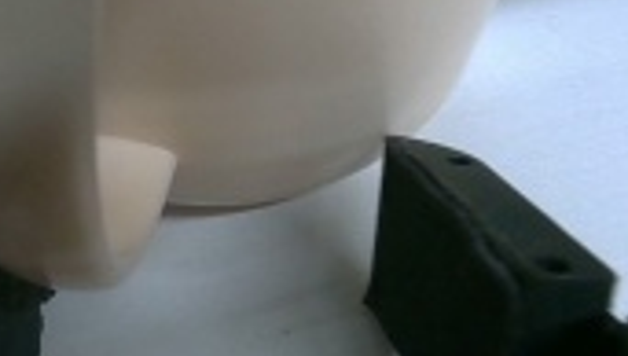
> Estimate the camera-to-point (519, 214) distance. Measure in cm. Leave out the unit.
8.3
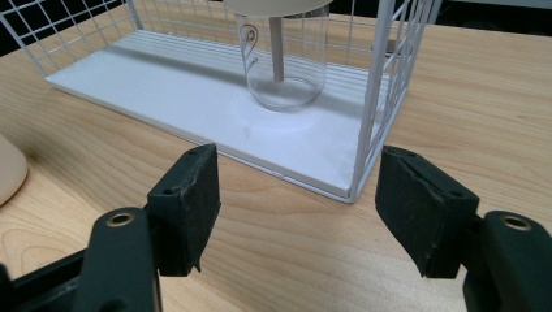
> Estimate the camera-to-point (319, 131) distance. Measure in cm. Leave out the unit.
22.9
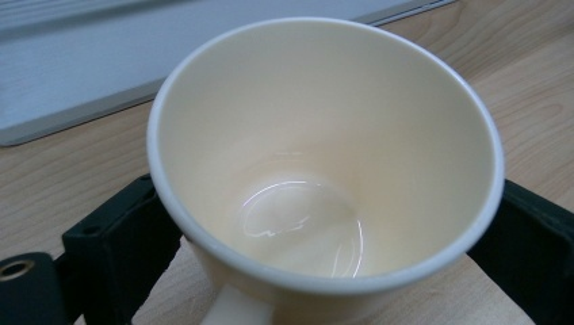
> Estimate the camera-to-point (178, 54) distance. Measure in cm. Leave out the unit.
19.8
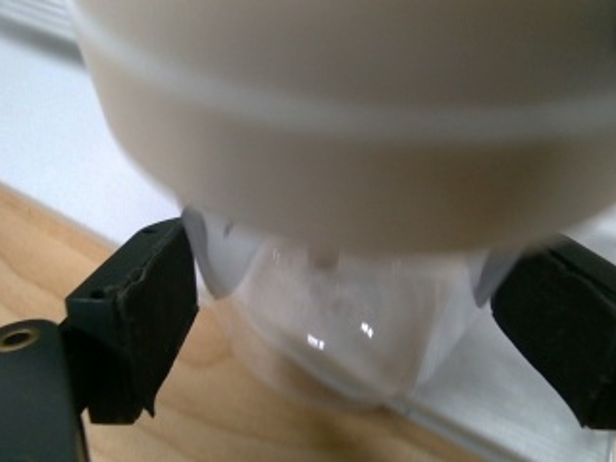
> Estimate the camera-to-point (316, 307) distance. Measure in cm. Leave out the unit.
12.2
